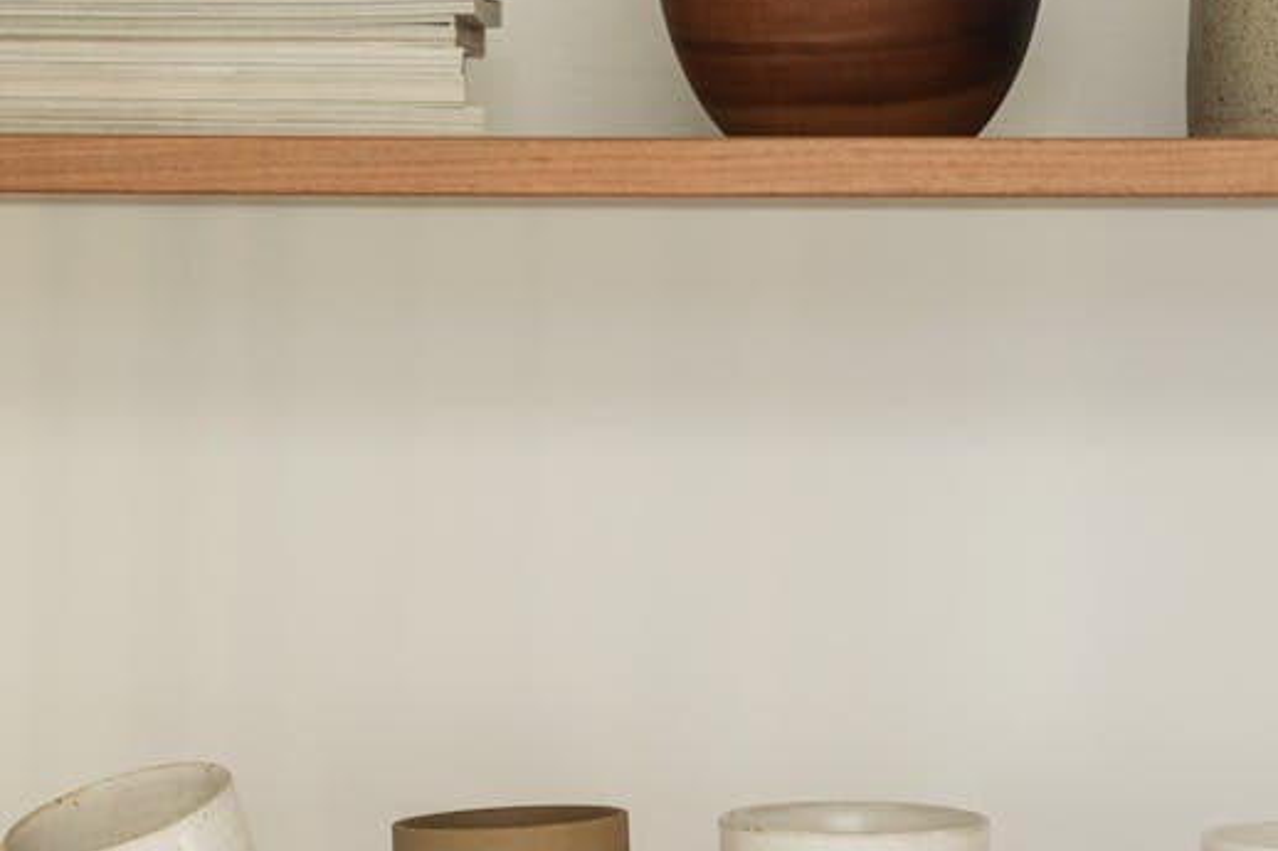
distance from camera to the wooden bowl at (852,40)	1.5 meters
